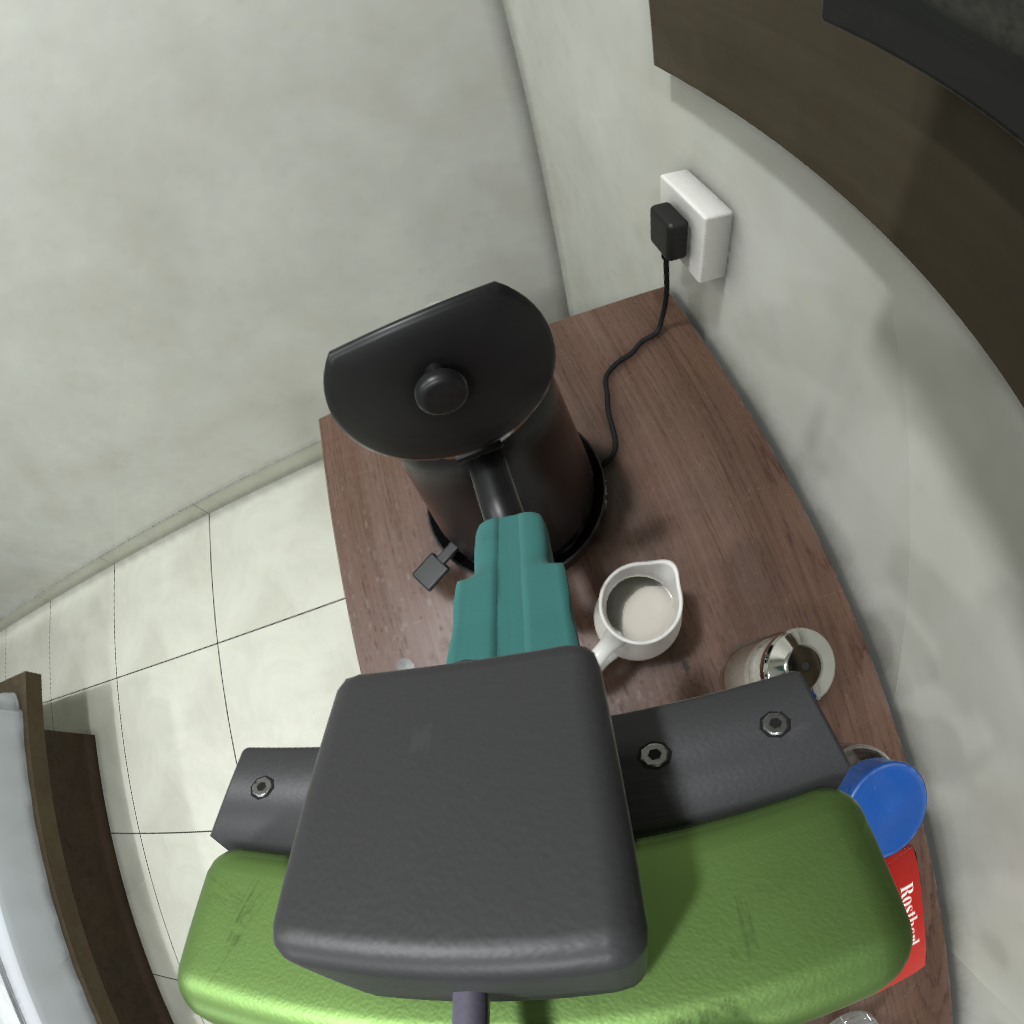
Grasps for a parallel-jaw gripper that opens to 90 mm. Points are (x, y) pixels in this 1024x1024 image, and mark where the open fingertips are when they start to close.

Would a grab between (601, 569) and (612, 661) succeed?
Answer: Yes

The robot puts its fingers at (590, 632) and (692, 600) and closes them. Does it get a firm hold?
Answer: Yes

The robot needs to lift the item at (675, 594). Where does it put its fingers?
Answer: [[586, 598], [690, 619]]

